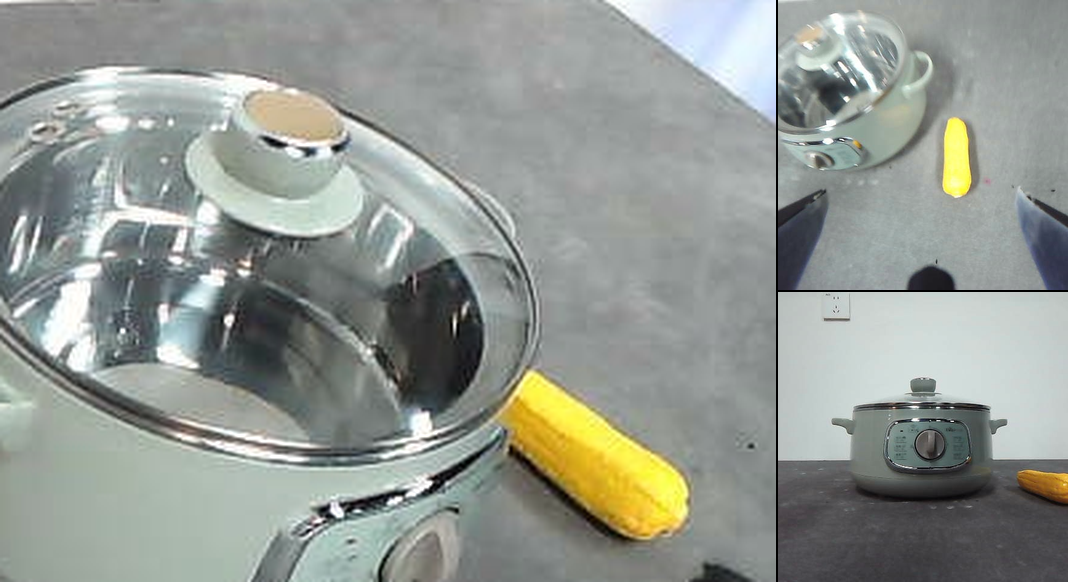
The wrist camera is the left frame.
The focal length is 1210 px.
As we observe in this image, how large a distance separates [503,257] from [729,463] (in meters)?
0.245

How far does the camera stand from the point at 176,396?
1.867ft

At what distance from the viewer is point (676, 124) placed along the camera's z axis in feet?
3.406

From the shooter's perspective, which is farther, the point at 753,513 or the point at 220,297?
the point at 753,513

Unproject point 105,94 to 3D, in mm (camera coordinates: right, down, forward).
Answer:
(-122, -85, 521)

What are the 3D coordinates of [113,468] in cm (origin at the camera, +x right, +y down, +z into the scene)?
(-9.1, 5.9, 39.1)

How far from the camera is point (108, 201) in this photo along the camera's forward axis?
530 mm

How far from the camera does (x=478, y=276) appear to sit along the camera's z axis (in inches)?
20.88

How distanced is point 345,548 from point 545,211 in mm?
479

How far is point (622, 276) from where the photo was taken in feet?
2.689

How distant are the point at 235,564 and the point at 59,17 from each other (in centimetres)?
55.7

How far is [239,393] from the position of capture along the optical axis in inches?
22.95

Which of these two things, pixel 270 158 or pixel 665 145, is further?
pixel 665 145

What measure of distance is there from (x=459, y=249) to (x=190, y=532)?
20.0 centimetres

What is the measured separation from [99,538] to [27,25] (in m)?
0.523

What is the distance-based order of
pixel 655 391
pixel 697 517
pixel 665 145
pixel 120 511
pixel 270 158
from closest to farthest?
pixel 120 511
pixel 270 158
pixel 697 517
pixel 655 391
pixel 665 145

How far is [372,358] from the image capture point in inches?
22.29

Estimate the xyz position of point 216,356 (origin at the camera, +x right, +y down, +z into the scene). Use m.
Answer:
(-0.083, 0.032, 0.582)

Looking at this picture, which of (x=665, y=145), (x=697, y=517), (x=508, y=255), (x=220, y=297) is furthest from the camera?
(x=665, y=145)

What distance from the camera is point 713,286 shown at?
84.3 cm

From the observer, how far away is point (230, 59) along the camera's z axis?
0.887 m

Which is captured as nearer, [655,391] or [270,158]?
[270,158]

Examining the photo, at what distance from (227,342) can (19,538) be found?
17.6 centimetres
